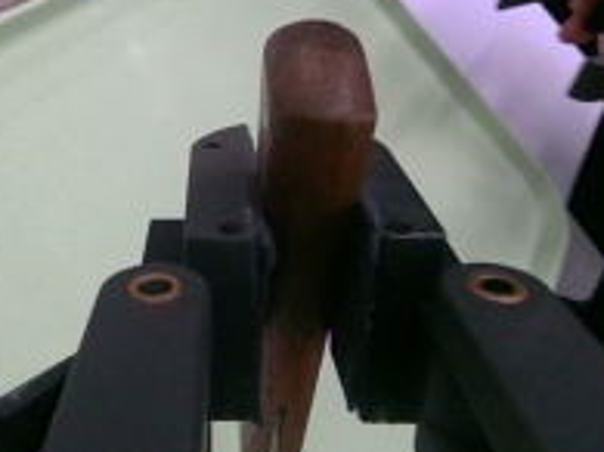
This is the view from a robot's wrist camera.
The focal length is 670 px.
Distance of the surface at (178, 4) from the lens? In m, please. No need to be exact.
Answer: Somewhere near 0.30 m.
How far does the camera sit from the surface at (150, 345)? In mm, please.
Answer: Maybe 64 mm.
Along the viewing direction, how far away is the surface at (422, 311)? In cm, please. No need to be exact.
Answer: That's 8 cm.
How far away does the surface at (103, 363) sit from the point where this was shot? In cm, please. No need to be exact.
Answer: 6 cm, roughly.
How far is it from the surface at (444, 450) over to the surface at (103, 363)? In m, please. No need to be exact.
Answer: My estimate is 0.04 m.
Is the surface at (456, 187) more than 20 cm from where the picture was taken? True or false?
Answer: True.
